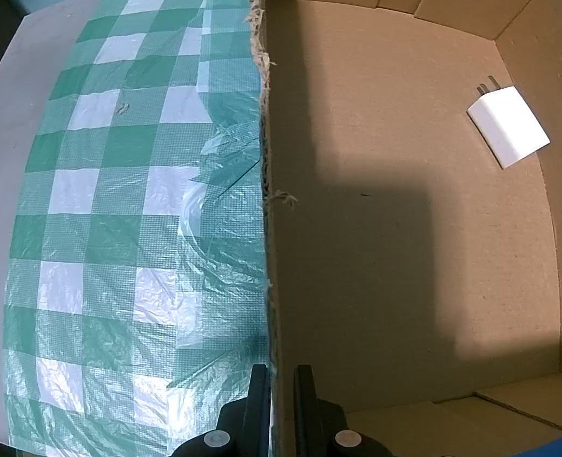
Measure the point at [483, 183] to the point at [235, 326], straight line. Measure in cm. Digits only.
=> 18.3
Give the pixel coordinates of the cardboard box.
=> [415, 259]
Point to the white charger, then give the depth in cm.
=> [508, 128], 17.9 cm
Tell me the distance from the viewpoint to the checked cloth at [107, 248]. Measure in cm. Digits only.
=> 17.1
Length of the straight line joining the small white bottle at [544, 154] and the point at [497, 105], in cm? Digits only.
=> Not visible.
